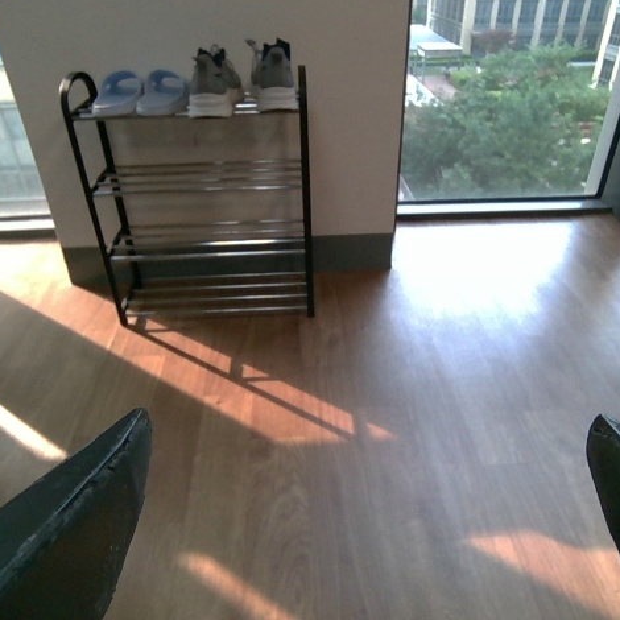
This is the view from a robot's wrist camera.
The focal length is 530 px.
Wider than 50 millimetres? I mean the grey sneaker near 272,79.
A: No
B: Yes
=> B
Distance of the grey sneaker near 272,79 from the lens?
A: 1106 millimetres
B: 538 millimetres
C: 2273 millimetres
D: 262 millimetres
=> A
